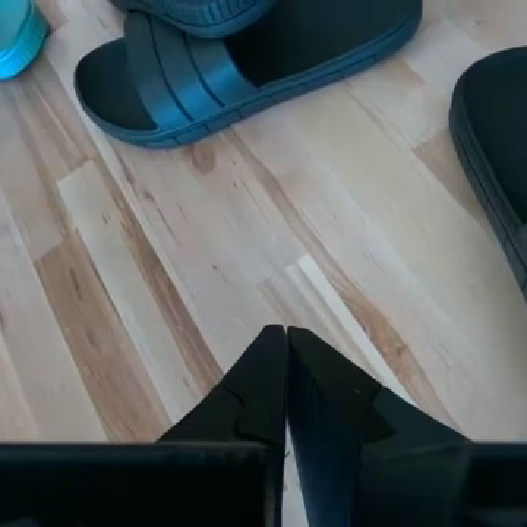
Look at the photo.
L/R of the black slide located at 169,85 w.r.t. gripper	left
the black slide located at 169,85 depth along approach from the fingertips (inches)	9.5
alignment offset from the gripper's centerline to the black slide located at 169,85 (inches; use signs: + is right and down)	[-2.5, -2.4]
